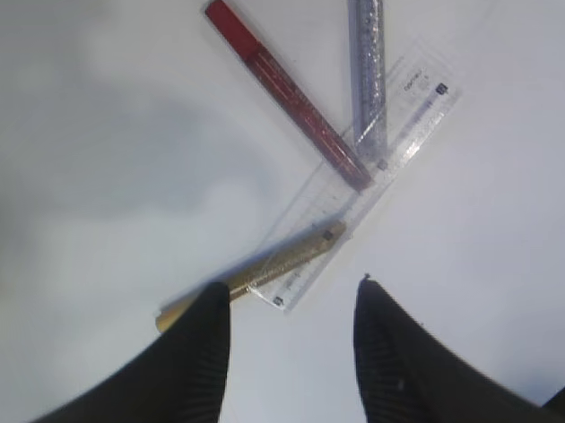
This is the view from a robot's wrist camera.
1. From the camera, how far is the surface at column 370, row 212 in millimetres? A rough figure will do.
From the viewpoint of this photo, the surface at column 370, row 212 is 260mm away.
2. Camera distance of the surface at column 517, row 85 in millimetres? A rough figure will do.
The estimated depth of the surface at column 517, row 85 from the camera is 239mm.
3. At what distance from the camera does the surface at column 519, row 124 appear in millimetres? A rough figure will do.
The surface at column 519, row 124 sits 245mm from the camera.
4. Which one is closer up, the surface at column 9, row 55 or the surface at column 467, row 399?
Of the surface at column 467, row 399 and the surface at column 9, row 55, the one nearer the lens is the surface at column 467, row 399.
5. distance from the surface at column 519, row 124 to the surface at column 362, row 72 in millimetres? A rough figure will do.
The distance separating the surface at column 519, row 124 and the surface at column 362, row 72 is roughly 93mm.
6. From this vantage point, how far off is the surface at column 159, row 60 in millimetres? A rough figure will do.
From the viewpoint of this photo, the surface at column 159, row 60 is 238mm away.
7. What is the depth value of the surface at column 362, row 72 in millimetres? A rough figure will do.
The distance from the camera to the surface at column 362, row 72 comes out to 232mm.
